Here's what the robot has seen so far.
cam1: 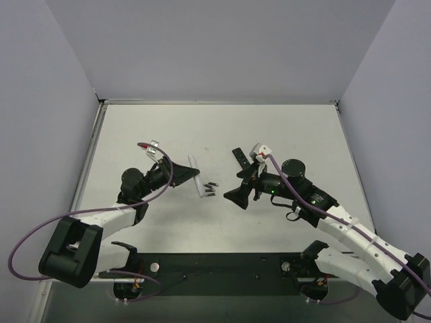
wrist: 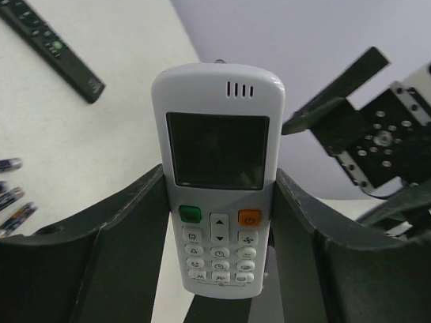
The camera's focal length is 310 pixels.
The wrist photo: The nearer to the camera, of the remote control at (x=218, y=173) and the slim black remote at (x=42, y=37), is the remote control.
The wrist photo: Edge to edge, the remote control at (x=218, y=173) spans 2 in.
